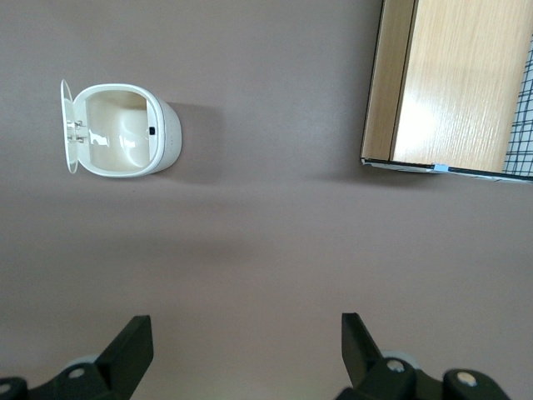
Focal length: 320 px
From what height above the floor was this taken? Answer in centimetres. The camera is at 58.5cm.
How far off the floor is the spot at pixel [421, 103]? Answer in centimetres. It's 16.1cm up.
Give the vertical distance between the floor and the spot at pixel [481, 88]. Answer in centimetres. Its height is 15.9cm.
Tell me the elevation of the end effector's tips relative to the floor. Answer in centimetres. The drop is 44.1cm.
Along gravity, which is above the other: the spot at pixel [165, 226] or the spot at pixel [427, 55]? The spot at pixel [427, 55] is higher.
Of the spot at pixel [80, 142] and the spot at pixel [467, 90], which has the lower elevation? It's the spot at pixel [80, 142].
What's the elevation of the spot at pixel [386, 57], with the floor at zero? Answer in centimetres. It's 4.5cm up.
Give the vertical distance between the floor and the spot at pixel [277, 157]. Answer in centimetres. Its height is 0.0cm.
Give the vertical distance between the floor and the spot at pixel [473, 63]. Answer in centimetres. It's 15.9cm up.
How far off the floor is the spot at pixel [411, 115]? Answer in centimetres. Its height is 16.2cm.
